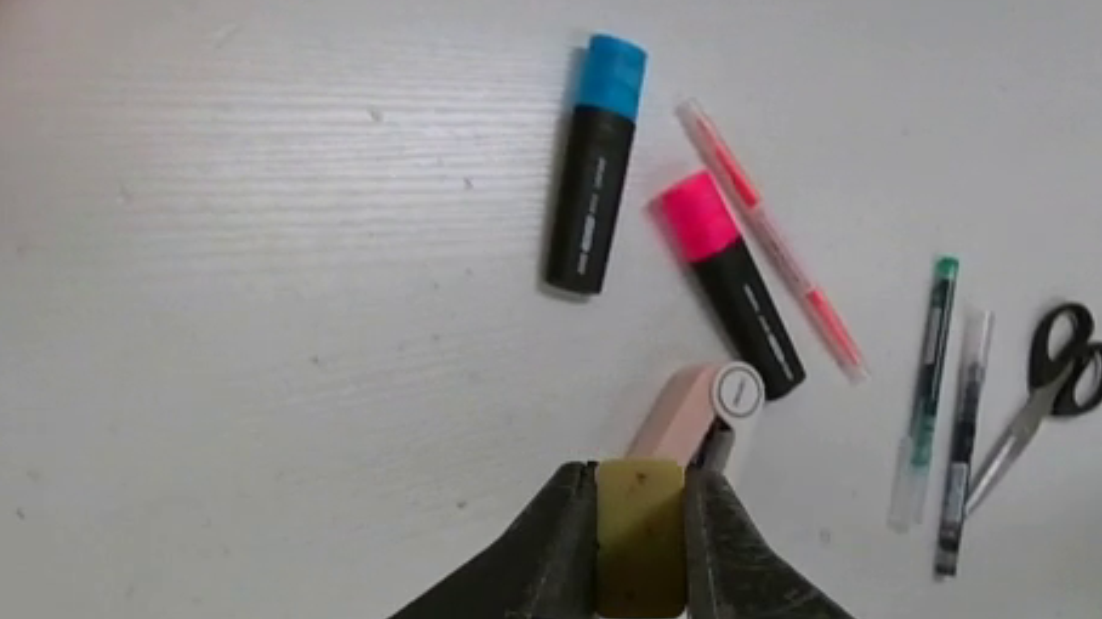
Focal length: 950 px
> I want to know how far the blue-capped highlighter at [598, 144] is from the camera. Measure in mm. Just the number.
379
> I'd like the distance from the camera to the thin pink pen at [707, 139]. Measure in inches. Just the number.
16.6
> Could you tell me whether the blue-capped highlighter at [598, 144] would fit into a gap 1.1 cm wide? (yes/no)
No.
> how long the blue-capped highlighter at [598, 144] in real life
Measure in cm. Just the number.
10.5
